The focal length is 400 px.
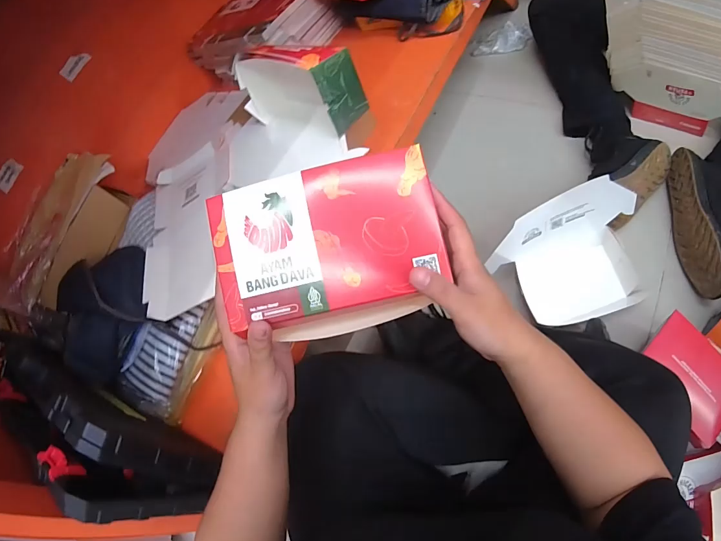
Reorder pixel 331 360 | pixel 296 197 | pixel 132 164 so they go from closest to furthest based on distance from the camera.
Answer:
pixel 296 197 < pixel 331 360 < pixel 132 164

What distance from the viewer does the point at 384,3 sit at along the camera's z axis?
2.413 ft

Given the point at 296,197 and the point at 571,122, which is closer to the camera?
the point at 296,197

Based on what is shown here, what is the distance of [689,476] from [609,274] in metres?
0.35

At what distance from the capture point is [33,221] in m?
0.68

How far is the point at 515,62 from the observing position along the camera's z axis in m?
0.86

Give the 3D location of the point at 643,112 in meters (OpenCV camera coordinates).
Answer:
(0.599, -0.351, 0.649)

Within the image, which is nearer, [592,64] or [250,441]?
[250,441]

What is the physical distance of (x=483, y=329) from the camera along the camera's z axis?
27.8 centimetres

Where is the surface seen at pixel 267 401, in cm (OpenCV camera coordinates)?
(-7.7, 10.7, 31.0)

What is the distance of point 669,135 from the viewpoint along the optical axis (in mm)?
575

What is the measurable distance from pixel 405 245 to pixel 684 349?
1.411 ft

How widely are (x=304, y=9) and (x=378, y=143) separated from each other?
456mm

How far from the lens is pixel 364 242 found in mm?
289

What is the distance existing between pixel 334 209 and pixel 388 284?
0.07 m

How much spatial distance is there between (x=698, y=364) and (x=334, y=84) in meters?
0.61

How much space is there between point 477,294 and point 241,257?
177mm

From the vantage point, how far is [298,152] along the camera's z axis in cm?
55.9

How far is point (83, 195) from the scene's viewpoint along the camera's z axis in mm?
621

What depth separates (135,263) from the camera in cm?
57.6

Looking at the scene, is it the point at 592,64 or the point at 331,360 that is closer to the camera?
the point at 331,360

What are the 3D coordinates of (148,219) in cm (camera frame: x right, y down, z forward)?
(-38.9, -9.9, 65.9)

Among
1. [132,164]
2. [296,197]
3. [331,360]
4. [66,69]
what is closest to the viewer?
[296,197]
